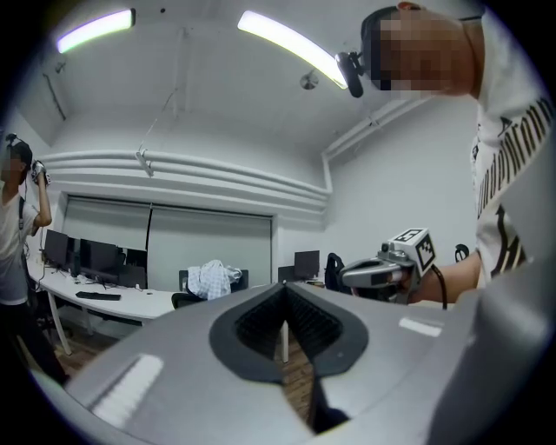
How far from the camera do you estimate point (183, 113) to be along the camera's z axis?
1.376 metres

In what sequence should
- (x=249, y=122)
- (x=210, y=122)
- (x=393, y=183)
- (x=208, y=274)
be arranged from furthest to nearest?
1. (x=249, y=122)
2. (x=210, y=122)
3. (x=393, y=183)
4. (x=208, y=274)

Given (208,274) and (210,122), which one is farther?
(210,122)

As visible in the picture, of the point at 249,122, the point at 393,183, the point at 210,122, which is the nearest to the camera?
the point at 393,183

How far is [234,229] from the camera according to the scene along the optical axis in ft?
5.878

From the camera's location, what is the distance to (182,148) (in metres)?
1.350

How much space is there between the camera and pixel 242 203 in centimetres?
170.9

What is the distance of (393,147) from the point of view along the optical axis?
1314 millimetres

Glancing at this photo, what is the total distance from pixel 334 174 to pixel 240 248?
2062 millimetres

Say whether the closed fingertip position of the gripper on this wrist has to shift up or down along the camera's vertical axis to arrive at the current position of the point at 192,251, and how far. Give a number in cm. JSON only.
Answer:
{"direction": "down", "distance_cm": 34.0}

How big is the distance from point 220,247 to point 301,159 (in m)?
2.030

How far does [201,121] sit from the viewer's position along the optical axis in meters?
1.505

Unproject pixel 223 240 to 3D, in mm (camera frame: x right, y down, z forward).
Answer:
(-755, 263, 1699)

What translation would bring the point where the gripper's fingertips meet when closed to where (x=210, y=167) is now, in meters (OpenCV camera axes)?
(-0.644, -0.555, 0.980)

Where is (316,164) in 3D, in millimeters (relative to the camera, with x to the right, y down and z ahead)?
(757, -1137, 2466)

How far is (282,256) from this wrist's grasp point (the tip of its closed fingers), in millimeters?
1780

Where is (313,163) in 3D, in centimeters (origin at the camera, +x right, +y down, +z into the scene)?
(67.2, -112.9, 241.7)

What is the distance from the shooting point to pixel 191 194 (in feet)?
4.677

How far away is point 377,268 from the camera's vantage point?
17.2 cm

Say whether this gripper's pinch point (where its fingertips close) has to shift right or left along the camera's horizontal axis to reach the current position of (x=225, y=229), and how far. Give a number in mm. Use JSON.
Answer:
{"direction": "left", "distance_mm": 750}

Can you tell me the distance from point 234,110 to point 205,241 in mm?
1944

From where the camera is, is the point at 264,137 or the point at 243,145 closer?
the point at 243,145

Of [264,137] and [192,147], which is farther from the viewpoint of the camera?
[264,137]

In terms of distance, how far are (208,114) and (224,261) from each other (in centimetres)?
225.0

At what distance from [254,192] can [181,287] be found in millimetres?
1415

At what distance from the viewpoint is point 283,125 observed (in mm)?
1854

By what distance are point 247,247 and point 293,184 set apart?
1.076 meters
